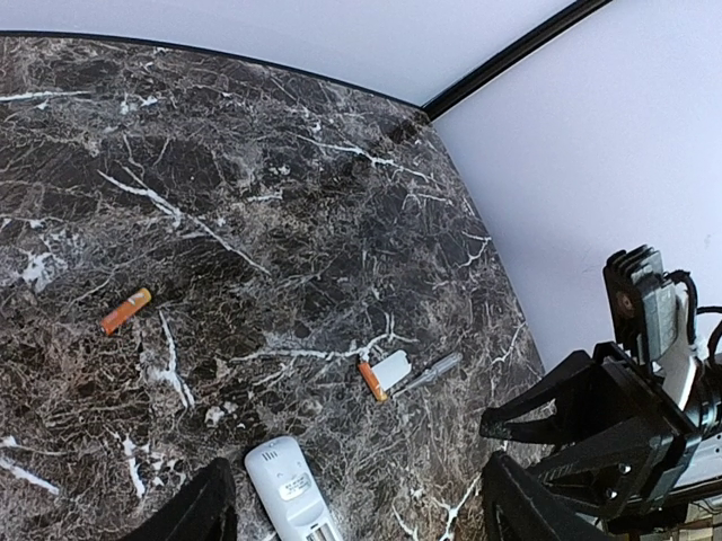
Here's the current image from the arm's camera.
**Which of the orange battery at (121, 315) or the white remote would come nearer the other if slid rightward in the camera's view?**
the orange battery

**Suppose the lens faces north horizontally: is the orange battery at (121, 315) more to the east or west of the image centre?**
west

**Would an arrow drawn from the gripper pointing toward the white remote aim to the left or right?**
left

